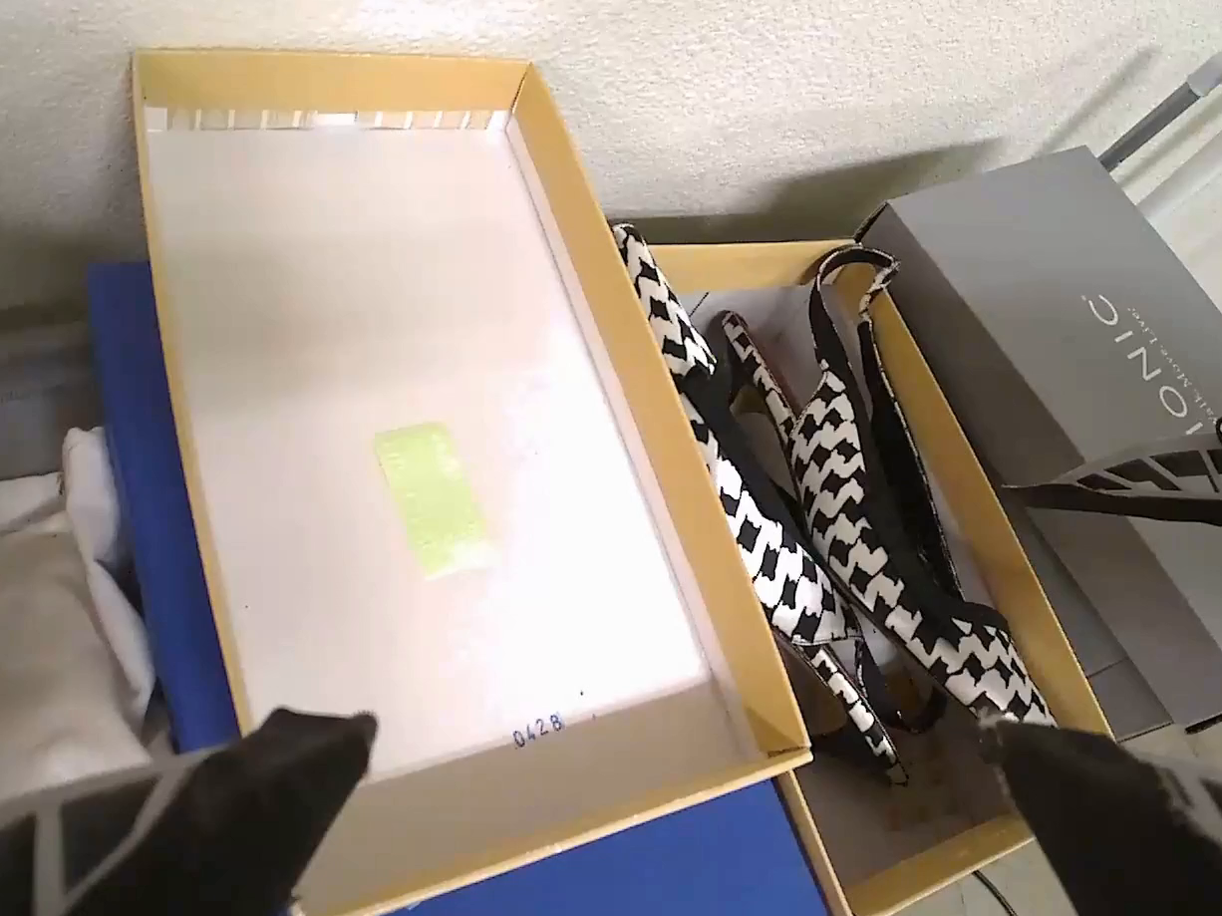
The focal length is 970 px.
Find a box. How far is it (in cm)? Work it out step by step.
Position in the image: (450, 489)
Edge pixels: (193, 503), (664, 370)
Apparent span = √((664 − 193)² + (503 − 370)²) = 489 px
Actual span ≈ 15.6 cm
Depth = focal length × actual span / apparent span = 970 × 15.6 / 489 = 30.9 cm
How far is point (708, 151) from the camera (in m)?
0.493
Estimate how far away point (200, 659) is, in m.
0.274
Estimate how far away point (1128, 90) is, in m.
0.611
